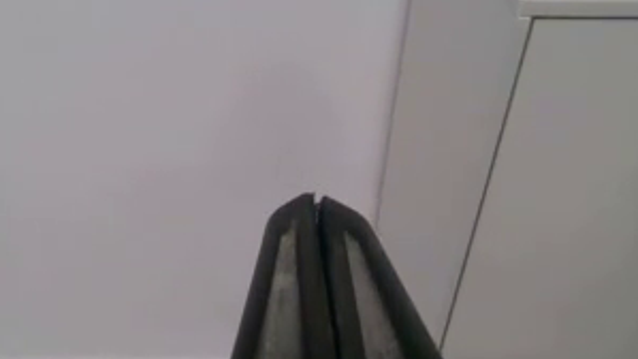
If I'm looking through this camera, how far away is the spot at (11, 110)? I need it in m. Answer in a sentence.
From the lens, the spot at (11, 110) is about 0.715 metres away.

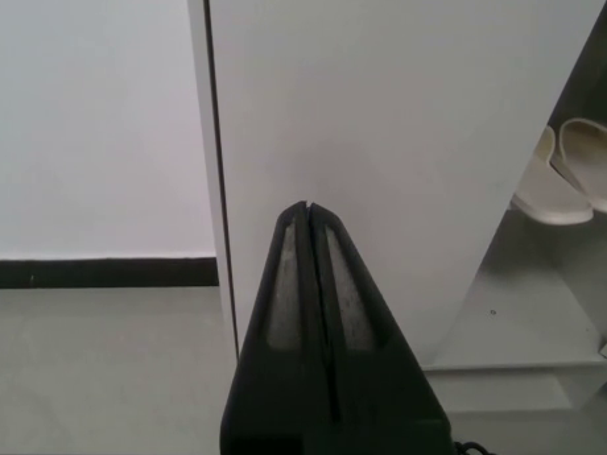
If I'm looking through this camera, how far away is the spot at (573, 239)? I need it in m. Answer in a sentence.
From the lens, the spot at (573, 239) is about 0.625 metres away.

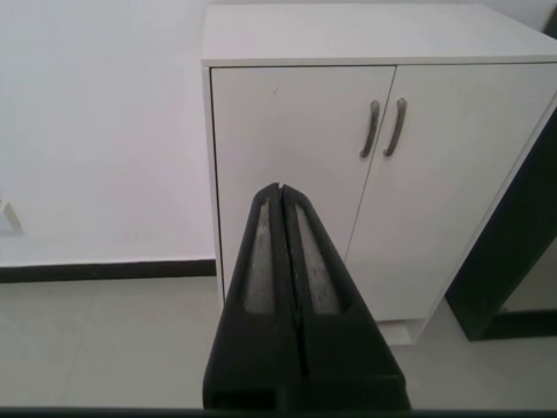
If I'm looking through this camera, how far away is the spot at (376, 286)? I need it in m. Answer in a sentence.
From the lens, the spot at (376, 286) is about 0.803 metres away.

